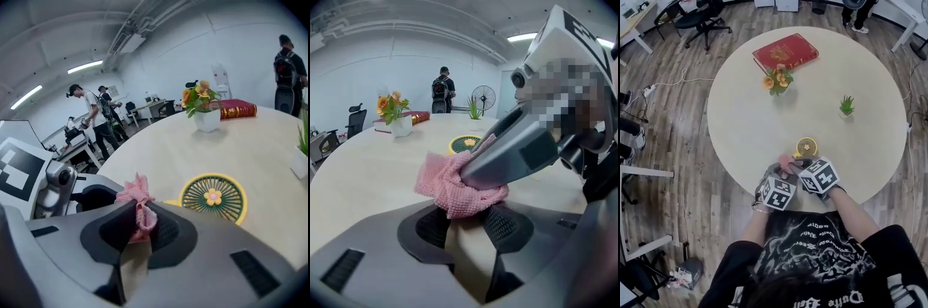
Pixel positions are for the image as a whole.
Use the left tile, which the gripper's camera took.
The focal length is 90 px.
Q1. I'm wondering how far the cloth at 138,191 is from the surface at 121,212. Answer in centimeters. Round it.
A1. 4 centimetres or so.

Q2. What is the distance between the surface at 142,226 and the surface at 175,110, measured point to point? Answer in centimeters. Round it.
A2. About 266 centimetres apart.

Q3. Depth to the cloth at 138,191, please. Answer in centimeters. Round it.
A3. 11 centimetres, roughly.

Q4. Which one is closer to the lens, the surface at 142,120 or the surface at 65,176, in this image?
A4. The surface at 65,176 is nearer.

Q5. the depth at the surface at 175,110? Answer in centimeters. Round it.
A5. Roughly 236 centimetres from the viewpoint.

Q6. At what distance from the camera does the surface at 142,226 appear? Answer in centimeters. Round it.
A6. Somewhere near 8 centimetres.

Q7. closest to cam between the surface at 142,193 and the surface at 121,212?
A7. I'd say the surface at 121,212.

